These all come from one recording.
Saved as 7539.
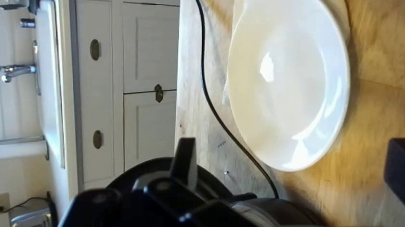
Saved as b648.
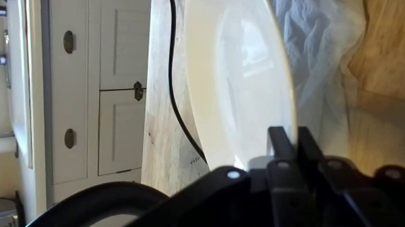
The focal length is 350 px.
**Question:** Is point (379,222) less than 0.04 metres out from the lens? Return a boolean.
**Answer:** false

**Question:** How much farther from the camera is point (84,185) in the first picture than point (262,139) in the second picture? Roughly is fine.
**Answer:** 1.2 metres

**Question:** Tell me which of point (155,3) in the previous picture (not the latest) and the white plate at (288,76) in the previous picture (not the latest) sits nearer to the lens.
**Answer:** the white plate at (288,76) in the previous picture (not the latest)

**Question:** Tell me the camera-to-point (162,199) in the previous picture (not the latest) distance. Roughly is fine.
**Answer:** 0.1 metres

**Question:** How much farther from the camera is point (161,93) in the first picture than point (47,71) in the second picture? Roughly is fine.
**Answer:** 0.3 metres

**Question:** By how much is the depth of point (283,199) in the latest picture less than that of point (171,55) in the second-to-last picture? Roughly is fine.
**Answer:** 1.5 metres

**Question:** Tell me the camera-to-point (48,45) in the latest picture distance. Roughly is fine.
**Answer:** 1.2 metres

